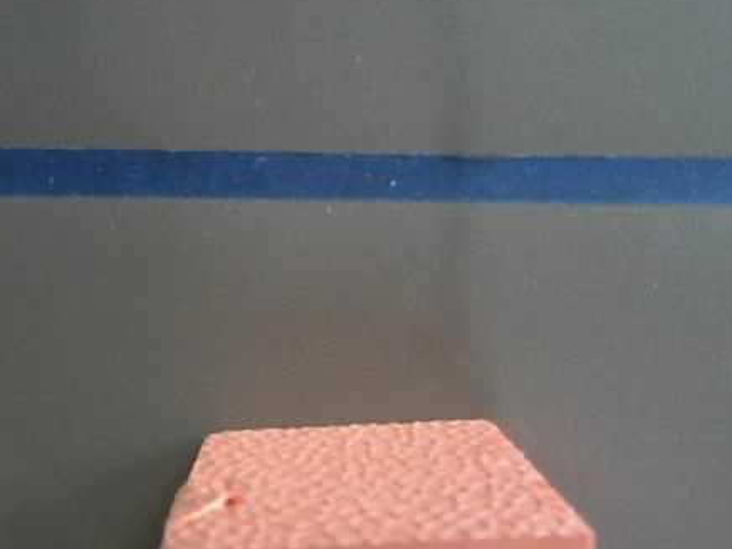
depth at point 83,31:
154 mm
point 481,439–point 83,31 distance:
114 mm
lens-to-point 423,383 distance:
165 mm
